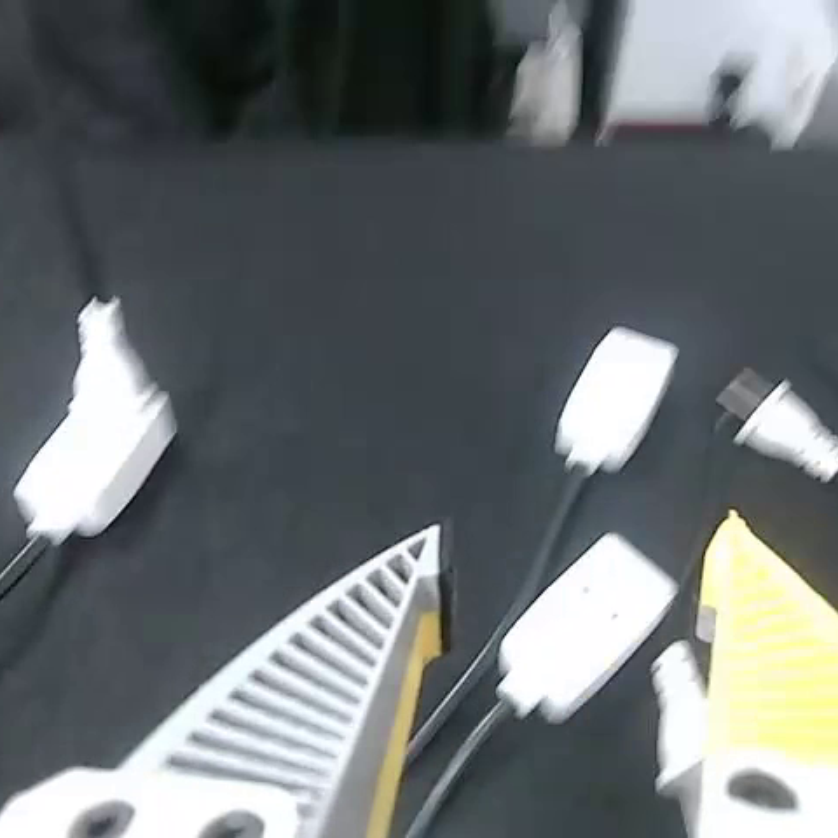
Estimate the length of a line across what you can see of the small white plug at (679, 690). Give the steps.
Actual size ≈ 3.8 cm
Endpoints: (677, 641), (683, 772)
Size in pixels = sqrt((683 - 677)^2 + (772 - 641)^2) = 131 px
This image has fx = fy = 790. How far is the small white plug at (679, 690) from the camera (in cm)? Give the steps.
Distance = focal length * actual size / size in pixels = 790 * 3.8 / 131 = 22.9 cm
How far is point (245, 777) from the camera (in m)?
0.079
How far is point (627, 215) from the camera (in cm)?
41.2
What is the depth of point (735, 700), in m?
0.090
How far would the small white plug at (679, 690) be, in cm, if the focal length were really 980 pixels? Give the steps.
Distance = focal length * actual size / size in pixels = 980 * 3.8 / 131 = 28.4 cm
